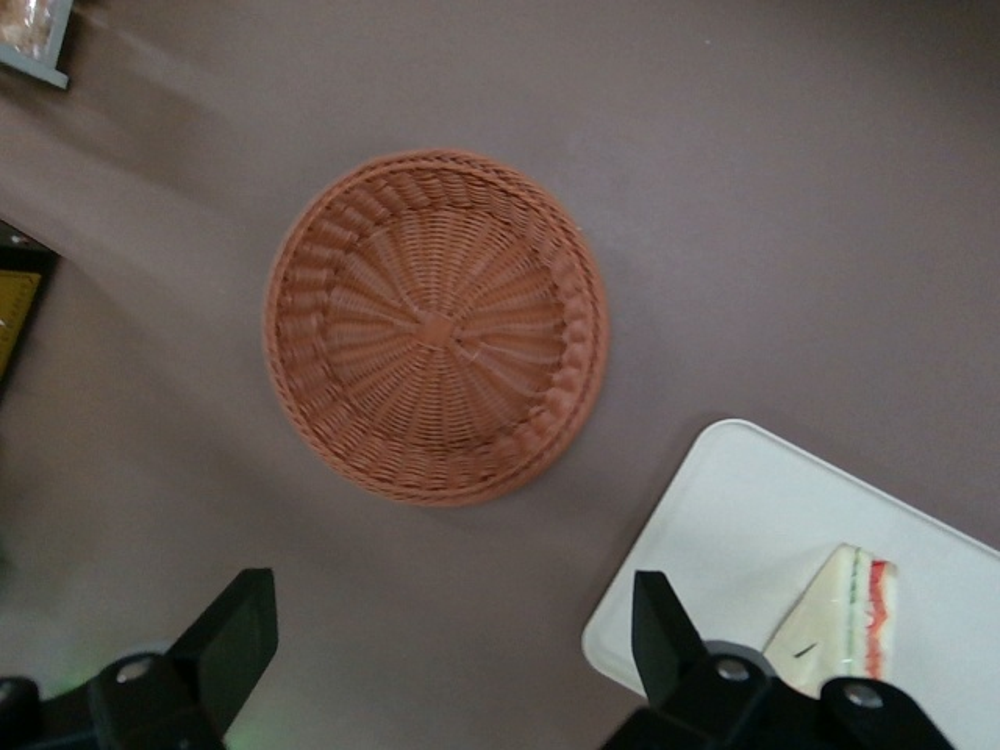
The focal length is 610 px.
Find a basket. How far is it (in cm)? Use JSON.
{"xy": [435, 316], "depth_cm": 53.6}
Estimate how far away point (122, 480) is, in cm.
61.6
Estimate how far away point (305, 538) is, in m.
0.592
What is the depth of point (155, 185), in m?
0.579
